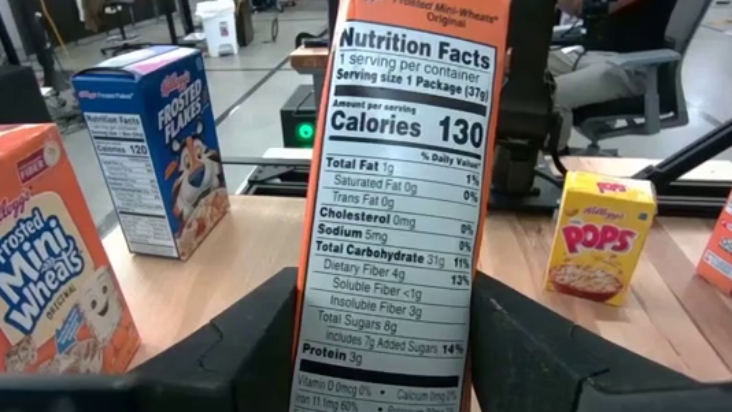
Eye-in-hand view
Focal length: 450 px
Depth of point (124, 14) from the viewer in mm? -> 5700
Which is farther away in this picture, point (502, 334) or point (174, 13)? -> point (174, 13)
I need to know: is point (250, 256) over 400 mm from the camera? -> no
